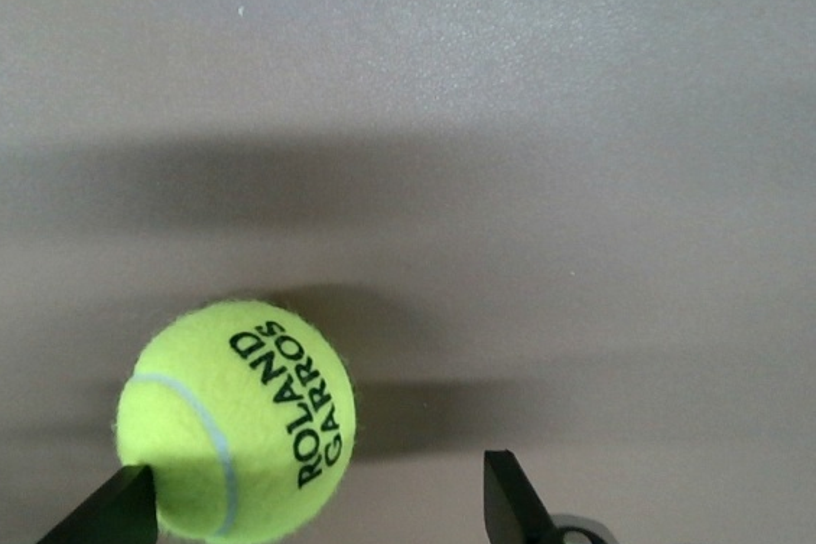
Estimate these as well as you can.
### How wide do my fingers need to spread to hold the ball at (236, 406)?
0.057 m.

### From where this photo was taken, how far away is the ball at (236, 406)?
0.137 m.

